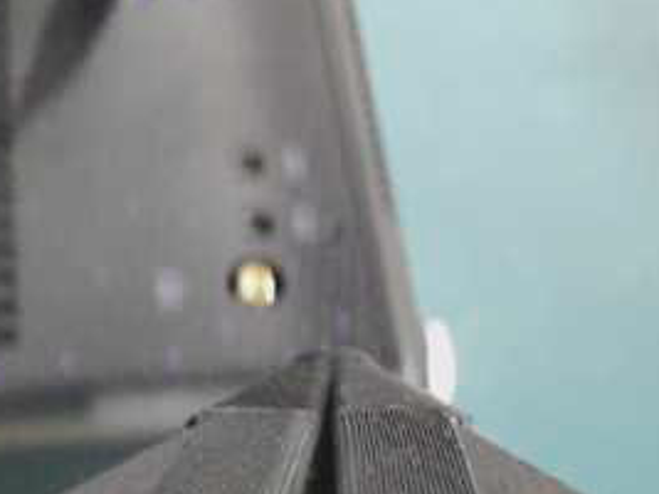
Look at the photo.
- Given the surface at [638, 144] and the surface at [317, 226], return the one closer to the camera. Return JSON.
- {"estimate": "surface at [317, 226]"}
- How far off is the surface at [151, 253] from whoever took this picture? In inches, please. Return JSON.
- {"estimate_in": 11.2}
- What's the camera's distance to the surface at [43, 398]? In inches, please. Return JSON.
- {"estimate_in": 10.4}
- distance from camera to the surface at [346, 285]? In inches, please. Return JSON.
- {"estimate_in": 11.1}
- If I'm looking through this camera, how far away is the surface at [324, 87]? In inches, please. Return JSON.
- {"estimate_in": 12.3}
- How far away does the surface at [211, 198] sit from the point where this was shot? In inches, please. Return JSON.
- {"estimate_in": 11.5}
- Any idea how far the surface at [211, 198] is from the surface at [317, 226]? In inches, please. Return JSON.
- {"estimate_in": 0.8}
